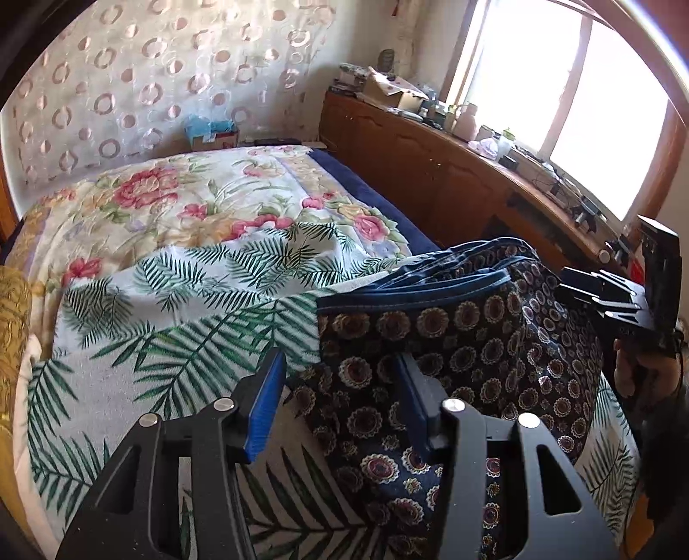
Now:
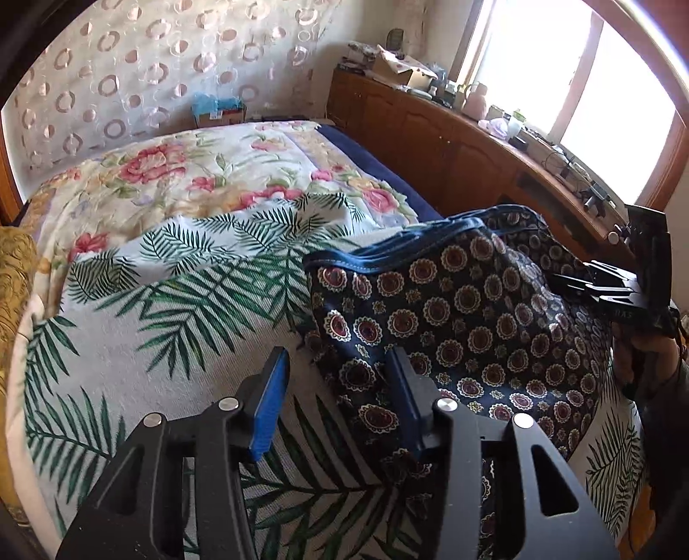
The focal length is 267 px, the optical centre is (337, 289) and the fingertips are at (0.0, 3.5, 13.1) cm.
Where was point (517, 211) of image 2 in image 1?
[515, 245]
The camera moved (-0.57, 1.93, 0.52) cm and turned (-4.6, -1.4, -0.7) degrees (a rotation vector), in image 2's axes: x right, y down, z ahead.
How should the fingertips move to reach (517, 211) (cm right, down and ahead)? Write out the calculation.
Same point in image 1: (515, 245)
Lens distortion: too large to triangulate
Depth ≈ 22.8 cm
Right of the camera ≈ 19.2 cm
Down from the camera ≈ -8.3 cm
From the fingertips = (right, down, depth) - fingertips = (19.2, -8.3, 22.8) - (0.0, 3.5, 13.1) = (19.2, -11.8, 9.7) cm
Between the fingers? no
